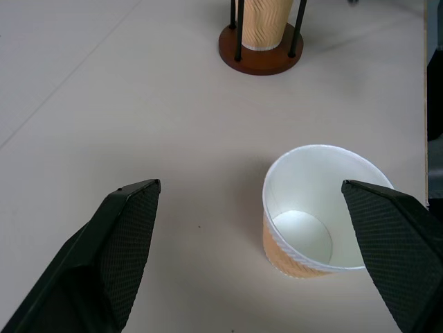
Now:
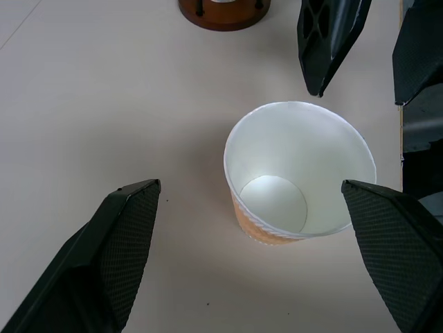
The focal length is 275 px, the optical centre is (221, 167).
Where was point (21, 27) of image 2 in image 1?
[81, 63]
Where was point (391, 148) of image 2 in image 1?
[417, 192]
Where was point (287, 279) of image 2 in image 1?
[312, 314]
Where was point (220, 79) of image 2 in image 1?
[253, 118]
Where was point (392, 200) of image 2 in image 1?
on the gripper
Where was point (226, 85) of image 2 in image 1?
[259, 124]
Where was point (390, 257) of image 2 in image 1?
on the gripper
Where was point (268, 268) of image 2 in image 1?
[293, 302]
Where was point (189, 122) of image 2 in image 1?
[223, 155]
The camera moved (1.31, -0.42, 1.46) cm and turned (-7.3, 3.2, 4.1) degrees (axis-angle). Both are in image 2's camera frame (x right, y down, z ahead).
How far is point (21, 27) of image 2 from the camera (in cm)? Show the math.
In image 1: (81, 63)
Lens distortion: small
Corrected for the turn = (81, 63) rotated by (7.3, -3.2, -4.1) degrees = (43, 29)
Parallax in x = 43 − 21 = 22 px
Pixels from centre = 43 − 221 = -178 px
Depth = (focal length × move right − pixels from centre × move ahead) ÷ parallax = (275 × 1.31 − (-178) × 1.46) ÷ 22 = (360.25 − (-259.88)) ÷ 22 = 620.13 ÷ 22 = 28.2 cm
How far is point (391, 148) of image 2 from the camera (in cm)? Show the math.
In image 1: (417, 192)
Lens distortion: small
Corrected for the turn = (417, 192) rotated by (7.3, -3.2, -4.1) degrees = (395, 144)
Parallax in x = 395 − 391 = 4 px, too small to triangulate
Depth by eye ≈ 23.6 cm
